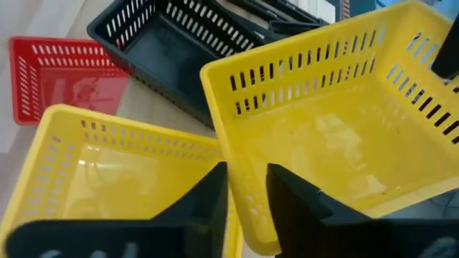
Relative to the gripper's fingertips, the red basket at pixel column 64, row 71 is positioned 25.3 centimeters left, 1.8 centimeters up and 25.8 centimeters forward.
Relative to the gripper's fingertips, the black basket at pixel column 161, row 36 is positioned 8.4 centimeters left, 6.2 centimeters up and 18.1 centimeters forward.
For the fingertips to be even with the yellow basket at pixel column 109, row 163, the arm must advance 8.6 centimeters.
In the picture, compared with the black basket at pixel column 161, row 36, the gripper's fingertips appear lower.
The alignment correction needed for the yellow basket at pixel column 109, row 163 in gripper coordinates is 11.5 centimeters left and 4.4 centimeters down.
